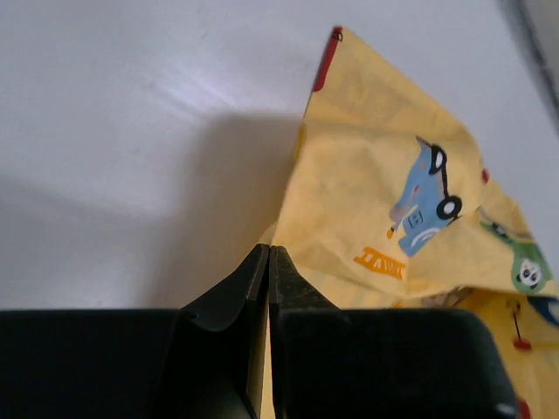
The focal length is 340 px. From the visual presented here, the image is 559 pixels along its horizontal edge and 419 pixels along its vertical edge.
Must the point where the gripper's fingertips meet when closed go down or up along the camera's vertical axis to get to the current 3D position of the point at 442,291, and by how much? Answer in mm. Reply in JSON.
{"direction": "down", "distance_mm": 43}

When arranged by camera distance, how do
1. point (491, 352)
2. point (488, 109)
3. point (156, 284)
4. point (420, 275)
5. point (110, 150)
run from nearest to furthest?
point (491, 352)
point (110, 150)
point (156, 284)
point (420, 275)
point (488, 109)

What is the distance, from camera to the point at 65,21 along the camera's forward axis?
129 millimetres

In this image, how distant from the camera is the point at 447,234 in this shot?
26.0cm

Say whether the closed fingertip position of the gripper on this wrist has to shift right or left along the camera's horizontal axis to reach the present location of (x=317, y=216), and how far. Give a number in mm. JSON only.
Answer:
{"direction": "right", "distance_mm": 26}

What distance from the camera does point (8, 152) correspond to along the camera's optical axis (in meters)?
0.13

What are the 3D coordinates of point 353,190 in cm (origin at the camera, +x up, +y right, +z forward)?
(1.4, 4.3, 20.5)

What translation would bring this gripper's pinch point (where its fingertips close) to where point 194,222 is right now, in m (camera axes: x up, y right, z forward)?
(0.012, -0.040, 0.029)

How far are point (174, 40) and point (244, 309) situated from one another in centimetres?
12.9

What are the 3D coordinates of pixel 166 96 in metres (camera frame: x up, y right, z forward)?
(0.054, -0.053, 0.155)

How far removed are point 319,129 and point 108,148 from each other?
107mm

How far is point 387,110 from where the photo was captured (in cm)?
23.0

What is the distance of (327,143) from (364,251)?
3.05 inches

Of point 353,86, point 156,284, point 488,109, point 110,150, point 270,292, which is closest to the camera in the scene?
point 270,292

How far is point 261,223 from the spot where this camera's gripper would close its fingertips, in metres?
0.05

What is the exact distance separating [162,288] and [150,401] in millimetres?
160

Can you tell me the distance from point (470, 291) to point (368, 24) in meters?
0.24

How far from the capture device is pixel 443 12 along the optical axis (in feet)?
0.79

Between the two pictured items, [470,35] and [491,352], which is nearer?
[491,352]

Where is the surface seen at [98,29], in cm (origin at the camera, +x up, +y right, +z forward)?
(7.4, -7.3, 13.5)

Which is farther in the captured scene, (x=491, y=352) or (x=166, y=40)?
(x=166, y=40)

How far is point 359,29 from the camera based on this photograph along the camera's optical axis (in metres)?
0.20

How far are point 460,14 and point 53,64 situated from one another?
0.884 ft

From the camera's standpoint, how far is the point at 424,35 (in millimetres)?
237

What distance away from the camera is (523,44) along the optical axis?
0.31 m

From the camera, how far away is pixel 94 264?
15.8 cm

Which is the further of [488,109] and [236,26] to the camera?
[488,109]
